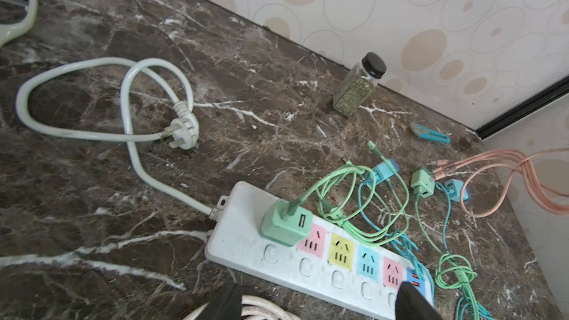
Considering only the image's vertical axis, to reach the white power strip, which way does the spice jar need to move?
down
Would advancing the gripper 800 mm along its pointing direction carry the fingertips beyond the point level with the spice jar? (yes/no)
yes
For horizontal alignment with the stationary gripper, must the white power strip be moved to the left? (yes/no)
yes
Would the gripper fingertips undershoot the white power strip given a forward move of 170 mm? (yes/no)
no
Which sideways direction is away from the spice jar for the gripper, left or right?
left
